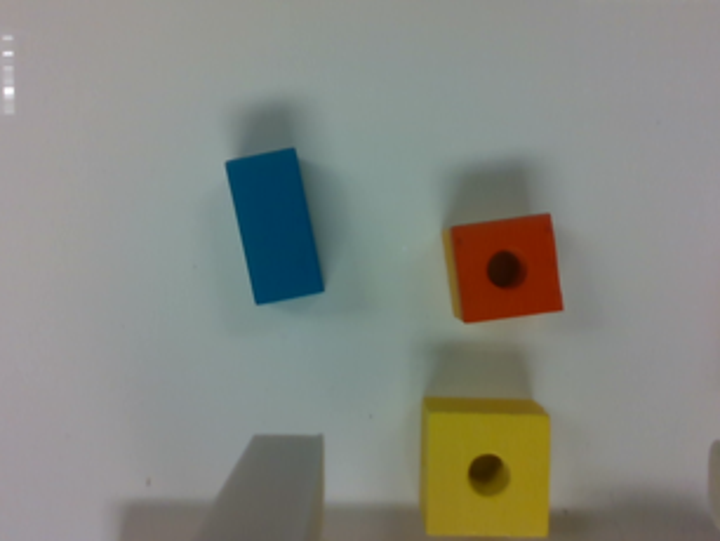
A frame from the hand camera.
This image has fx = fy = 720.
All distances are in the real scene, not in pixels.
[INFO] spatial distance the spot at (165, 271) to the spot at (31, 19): 4.8 in
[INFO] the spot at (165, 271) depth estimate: 12.6 in
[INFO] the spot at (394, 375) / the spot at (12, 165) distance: 7.5 in
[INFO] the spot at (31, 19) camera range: 12.4 in
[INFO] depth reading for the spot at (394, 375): 12.7 in
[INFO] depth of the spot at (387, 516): 12.8 in
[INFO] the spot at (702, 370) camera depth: 12.7 in
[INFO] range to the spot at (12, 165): 12.5 in
